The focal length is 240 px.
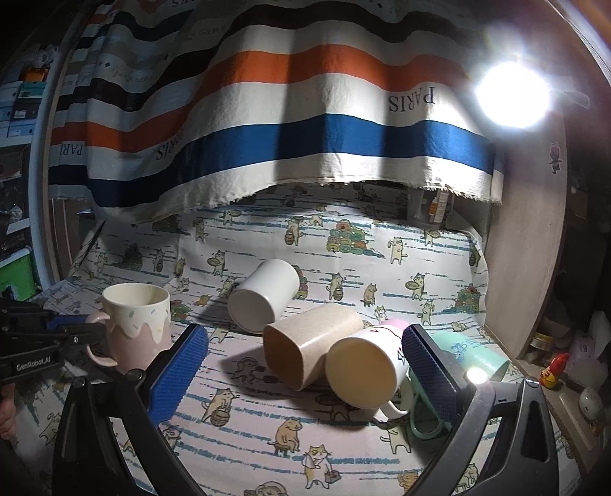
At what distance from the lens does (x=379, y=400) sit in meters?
0.181

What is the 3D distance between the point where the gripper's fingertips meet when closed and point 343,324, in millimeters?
133

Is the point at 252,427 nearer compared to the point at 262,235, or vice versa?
the point at 252,427

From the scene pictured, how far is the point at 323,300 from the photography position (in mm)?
430

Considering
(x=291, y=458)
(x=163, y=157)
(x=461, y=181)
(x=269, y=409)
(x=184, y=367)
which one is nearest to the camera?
(x=184, y=367)

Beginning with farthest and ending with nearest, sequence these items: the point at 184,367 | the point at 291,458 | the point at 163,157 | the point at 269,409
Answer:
the point at 163,157 → the point at 269,409 → the point at 291,458 → the point at 184,367

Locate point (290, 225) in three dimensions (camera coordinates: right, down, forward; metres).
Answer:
(-0.028, -0.059, 0.428)

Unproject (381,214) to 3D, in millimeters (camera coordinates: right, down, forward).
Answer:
(165, -93, 487)

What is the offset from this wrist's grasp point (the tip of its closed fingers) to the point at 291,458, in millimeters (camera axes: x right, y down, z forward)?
(-13, 135, 15)

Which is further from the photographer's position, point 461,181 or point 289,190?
point 289,190

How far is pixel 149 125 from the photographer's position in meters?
0.368

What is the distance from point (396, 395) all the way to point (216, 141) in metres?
0.411

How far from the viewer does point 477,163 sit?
0.988 ft

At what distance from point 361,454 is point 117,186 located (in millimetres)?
616

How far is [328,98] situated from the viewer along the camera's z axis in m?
0.299

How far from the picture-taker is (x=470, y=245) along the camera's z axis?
399mm

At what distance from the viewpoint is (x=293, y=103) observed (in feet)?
1.093

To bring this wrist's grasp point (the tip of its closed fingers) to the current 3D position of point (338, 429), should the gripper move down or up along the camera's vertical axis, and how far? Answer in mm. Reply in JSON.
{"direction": "down", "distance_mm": 127}

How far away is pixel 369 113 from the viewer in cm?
33.7

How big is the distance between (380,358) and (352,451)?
0.304ft

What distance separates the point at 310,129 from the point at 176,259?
375 mm

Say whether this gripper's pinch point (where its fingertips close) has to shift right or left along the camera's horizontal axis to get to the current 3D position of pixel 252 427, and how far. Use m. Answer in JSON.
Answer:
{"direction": "left", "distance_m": 0.051}

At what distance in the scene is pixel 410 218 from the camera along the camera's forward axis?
1.383 feet

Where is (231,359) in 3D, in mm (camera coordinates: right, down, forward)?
(-92, 127, 262)

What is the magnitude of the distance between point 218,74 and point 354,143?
25.5 centimetres

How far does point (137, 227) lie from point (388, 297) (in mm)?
578
